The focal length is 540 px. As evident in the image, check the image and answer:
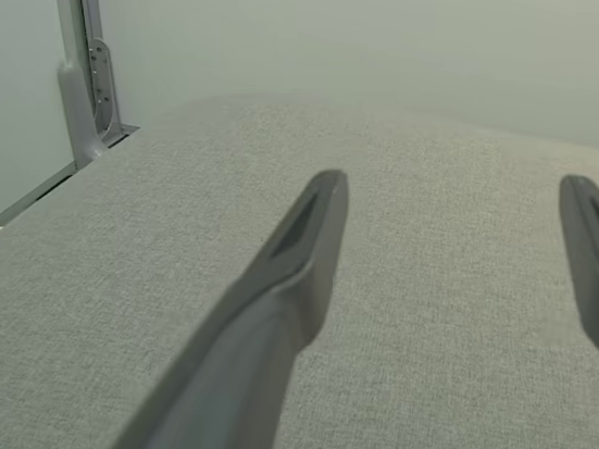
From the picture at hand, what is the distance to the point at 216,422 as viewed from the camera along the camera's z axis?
0.068 meters

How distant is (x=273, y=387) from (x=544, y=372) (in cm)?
23.8

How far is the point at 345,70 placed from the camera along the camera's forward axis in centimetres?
89.7

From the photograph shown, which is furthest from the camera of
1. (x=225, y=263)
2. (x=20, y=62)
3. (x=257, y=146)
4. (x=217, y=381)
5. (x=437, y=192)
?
(x=20, y=62)

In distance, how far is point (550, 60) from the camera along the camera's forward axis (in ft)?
2.523

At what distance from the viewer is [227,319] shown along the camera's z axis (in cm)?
7.8

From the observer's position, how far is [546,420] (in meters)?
0.249

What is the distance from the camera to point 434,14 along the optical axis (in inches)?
31.24

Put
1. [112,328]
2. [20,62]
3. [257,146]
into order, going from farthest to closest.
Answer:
[20,62], [257,146], [112,328]

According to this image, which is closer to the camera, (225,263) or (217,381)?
(217,381)

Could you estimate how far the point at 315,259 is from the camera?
8.6 cm

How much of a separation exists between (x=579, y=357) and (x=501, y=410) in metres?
0.059

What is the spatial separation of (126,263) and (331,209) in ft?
0.912

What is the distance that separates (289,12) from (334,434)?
76.2 cm

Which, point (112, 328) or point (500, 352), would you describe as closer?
point (500, 352)

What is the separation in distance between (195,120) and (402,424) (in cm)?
36.0

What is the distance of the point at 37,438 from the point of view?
267mm

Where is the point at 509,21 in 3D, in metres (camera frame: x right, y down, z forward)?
(0.322, -0.319, 0.759)

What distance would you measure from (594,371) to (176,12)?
0.882 metres

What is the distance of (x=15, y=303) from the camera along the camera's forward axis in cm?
33.3

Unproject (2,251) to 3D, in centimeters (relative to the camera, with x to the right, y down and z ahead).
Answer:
(-17.8, 1.5, 37.9)

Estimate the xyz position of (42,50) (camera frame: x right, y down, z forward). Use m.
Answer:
(-0.358, -0.250, 0.832)
